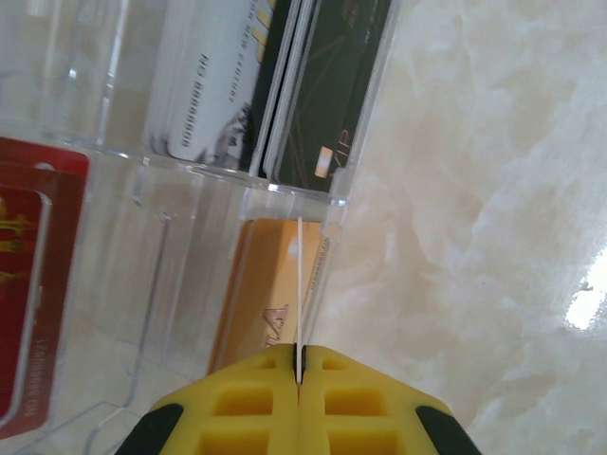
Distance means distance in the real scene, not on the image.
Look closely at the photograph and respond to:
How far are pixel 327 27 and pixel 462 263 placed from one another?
109 mm

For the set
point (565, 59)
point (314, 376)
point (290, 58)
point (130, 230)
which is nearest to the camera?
point (314, 376)

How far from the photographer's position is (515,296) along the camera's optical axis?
16.0 centimetres

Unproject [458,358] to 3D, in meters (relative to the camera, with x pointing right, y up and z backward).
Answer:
(0.072, -0.058, -0.166)

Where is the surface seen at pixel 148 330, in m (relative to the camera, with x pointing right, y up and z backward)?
(-0.077, -0.051, -0.191)

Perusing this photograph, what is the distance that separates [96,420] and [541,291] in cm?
23.2

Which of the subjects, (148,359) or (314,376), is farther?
(148,359)

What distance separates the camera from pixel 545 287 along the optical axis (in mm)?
157

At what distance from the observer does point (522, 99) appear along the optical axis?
15.2 centimetres

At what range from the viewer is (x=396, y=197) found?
0.538 ft

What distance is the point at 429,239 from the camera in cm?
16.3

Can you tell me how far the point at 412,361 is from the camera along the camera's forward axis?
170 millimetres

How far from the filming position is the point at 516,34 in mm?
150

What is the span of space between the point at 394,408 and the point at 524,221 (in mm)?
127

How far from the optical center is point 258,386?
0.234ft

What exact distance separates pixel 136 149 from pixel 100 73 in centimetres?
4.1

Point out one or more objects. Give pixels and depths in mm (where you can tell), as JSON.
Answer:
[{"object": "white card", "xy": [204, 85]}, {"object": "black card", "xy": [332, 95], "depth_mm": 136}, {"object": "red card", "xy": [28, 285]}]

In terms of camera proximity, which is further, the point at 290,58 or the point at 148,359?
the point at 148,359
